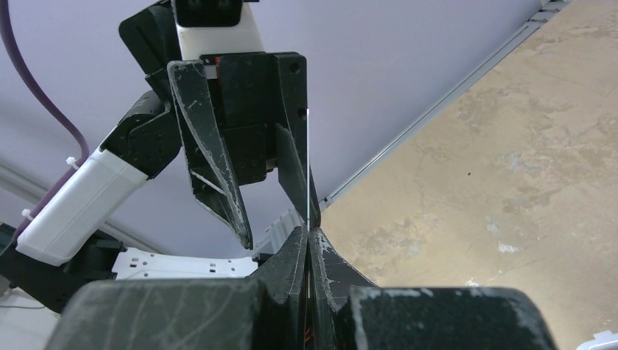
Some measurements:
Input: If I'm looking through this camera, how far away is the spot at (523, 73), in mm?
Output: About 593 millimeters from the camera.
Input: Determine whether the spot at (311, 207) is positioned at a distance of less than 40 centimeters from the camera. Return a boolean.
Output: True
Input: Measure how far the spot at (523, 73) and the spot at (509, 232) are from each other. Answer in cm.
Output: 33.8 centimeters or so.
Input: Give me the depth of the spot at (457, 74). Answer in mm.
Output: Approximately 748 millimeters.
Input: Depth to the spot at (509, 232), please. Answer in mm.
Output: Maybe 434 millimeters.
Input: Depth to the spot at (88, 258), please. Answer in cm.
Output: Its depth is about 40.6 centimeters.
